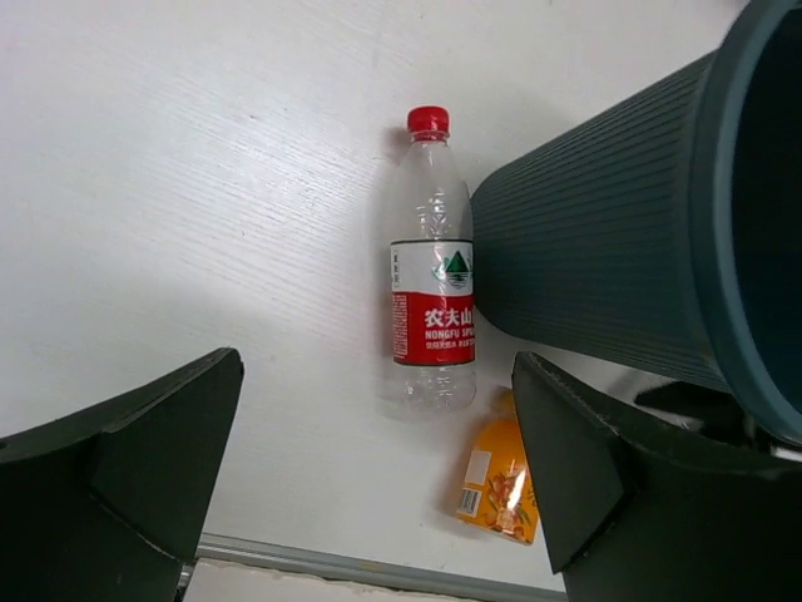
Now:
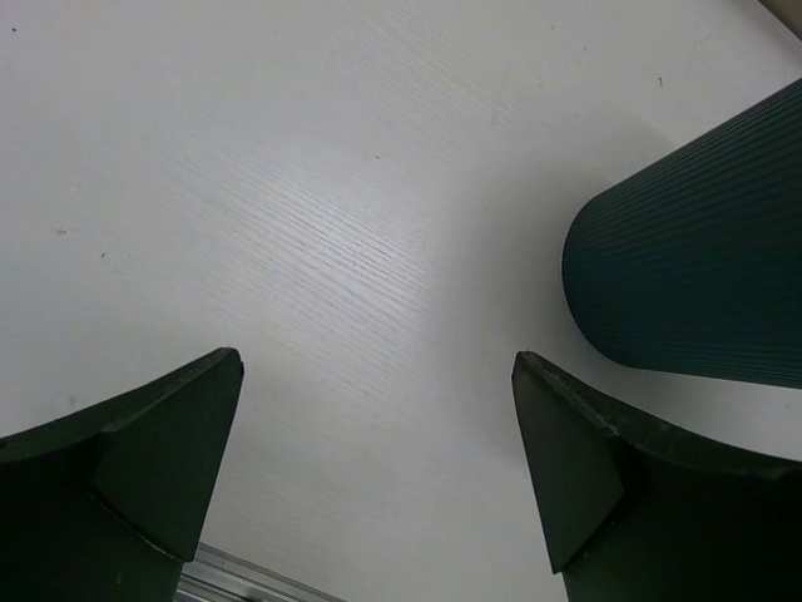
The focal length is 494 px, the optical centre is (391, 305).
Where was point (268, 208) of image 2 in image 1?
[141, 187]
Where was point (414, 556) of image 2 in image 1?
[339, 498]
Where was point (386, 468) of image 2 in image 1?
[302, 425]
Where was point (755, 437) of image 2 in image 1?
hidden
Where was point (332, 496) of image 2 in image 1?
[253, 458]
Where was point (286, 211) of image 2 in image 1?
[161, 187]
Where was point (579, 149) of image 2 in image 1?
[468, 84]
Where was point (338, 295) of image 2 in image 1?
[231, 267]
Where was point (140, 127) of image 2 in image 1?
out of view
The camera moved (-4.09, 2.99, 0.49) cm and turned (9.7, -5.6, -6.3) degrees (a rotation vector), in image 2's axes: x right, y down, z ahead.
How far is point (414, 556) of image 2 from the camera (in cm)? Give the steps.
In image 1: (339, 498)
Lens distortion: small
With the camera's turn undone = (339, 498) rotated by (-9.7, 5.6, 6.3) degrees = (358, 595)
Disparity in x = 358 - 414 = -56 px
Pixels from centre = 358 - 391 = -33 px
Depth = (focal length * move right - pixels from centre * move ahead) / disparity = (494 * (-4.09) - (-33) * 0.49) / (-56) = (-2020.46 - (-16.17)) / (-56) = -2004.29 / (-56) = 35.8 cm
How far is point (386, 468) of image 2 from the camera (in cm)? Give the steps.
In image 1: (302, 425)
Lens distortion: small
With the camera's turn undone = (302, 425) rotated by (-9.7, 5.6, 6.3) degrees = (330, 507)
Disparity in x = 330 - 386 = -56 px
Pixels from centre = 330 - 391 = -61 px
Depth = (focal length * move right - pixels from centre * move ahead) / disparity = (494 * (-4.09) - (-61) * 0.49) / (-56) = (-2020.46 - (-29.89)) / (-56) = -1990.57 / (-56) = 35.5 cm
